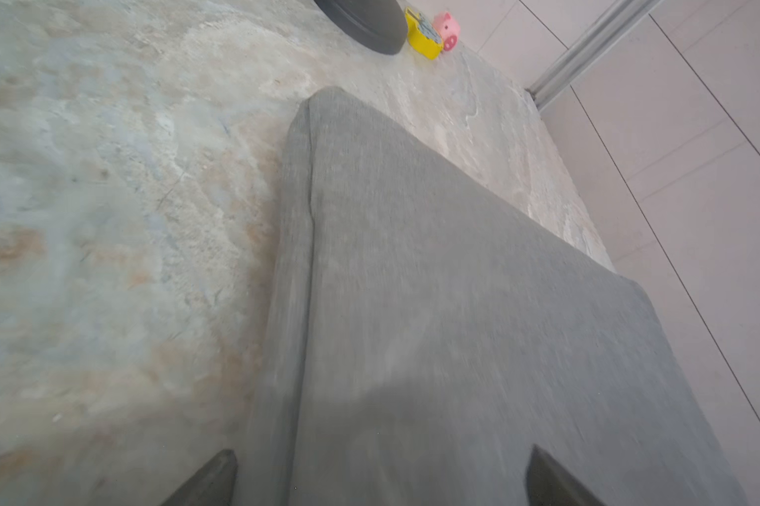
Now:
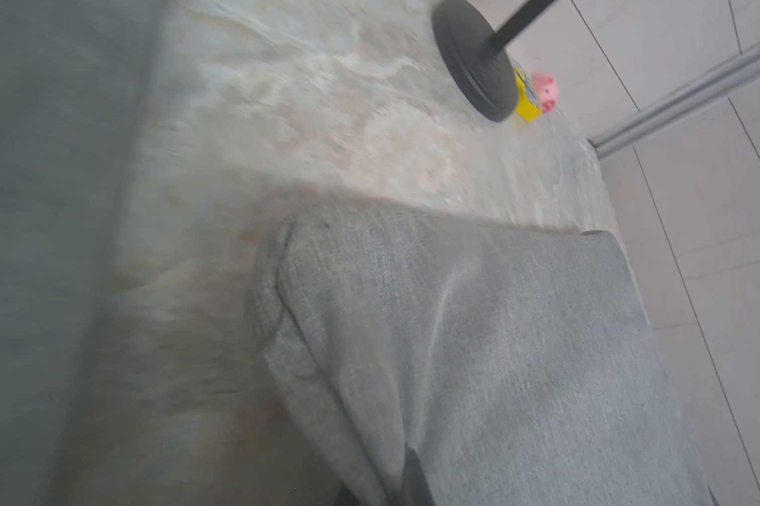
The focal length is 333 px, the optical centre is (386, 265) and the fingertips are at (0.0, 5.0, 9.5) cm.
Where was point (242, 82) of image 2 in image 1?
out of view
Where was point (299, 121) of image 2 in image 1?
[86, 16]
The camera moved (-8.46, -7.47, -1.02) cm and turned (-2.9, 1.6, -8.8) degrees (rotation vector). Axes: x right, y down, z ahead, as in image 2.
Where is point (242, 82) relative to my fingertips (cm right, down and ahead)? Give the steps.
In image 1: out of view, so can't triangulate
Depth by eye ≈ 14.2 cm
Right of the camera ≈ -6.1 cm
Down from the camera ≈ -7.3 cm
From the fingertips = (right, down, depth) - fingertips = (-6.1, -7.3, 14.2) - (0.0, 5.0, 9.5) = (-6.1, -12.3, 4.7) cm
Is that point where the fingertips would close? no
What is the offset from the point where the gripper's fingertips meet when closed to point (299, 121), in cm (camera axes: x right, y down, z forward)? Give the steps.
In image 1: (86, 16)
Lens distortion: small
Without the rotation = (86, 16) rotated by (2.9, -1.6, 8.8) degrees = (101, -66)
Shift in x = 101 - 299 = -198 px
Pixels from centre = 101 - 386 = -285 px
Depth = (focal length · move right - pixels from centre · move ahead) / shift = (333 · (-8.46) - (-285) · (-1.02)) / (-198) = (-2817.18 - 290.7) / (-198) = -3107.88 / (-198) = 15.7 cm
Right of the camera ≈ -4.1 cm
Down from the camera ≈ -6.4 cm
From the fingertips = (right, down, depth) - fingertips = (-4.1, -6.4, 15.7) - (0.0, 5.0, 9.5) = (-4.1, -11.4, 6.2) cm
Is that point where the fingertips would close? no
